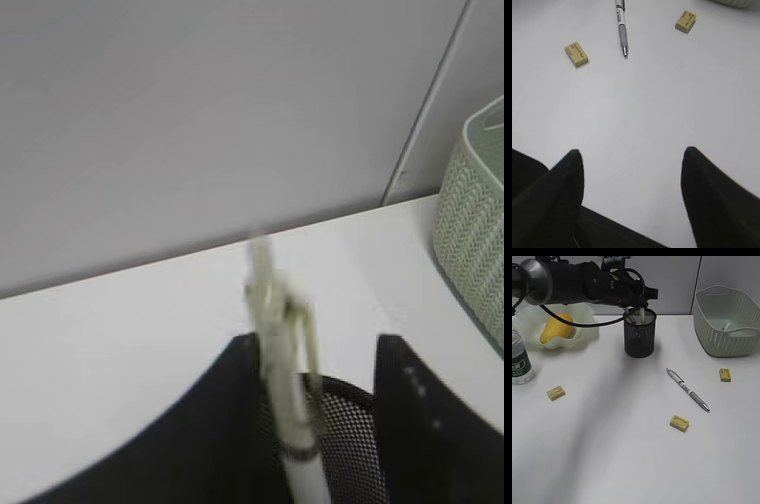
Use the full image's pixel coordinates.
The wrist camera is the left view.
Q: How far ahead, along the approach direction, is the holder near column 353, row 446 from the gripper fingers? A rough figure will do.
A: Approx. 0.03 metres
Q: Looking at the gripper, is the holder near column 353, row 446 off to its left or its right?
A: Right
